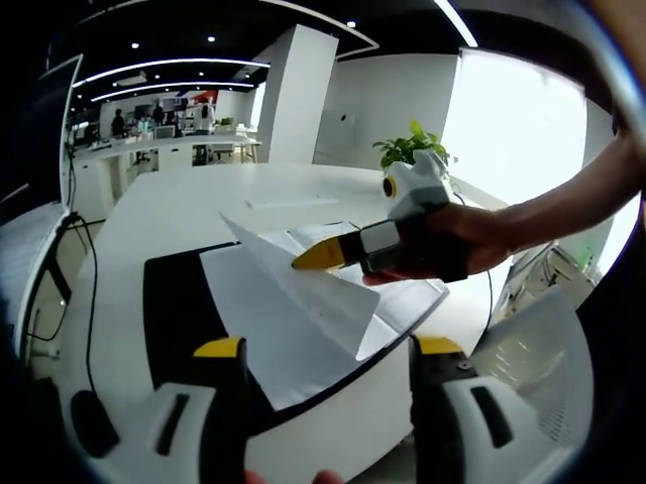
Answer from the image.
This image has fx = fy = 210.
shallower of point (359, 143) and point (382, 236): point (382, 236)
further back: point (394, 248) or point (323, 67): point (323, 67)
lens-to-point (250, 140) distance (feet): 7.6
point (433, 124) z distance from camera (feet): 7.1
point (466, 326) depth (from camera) (feet): 0.9
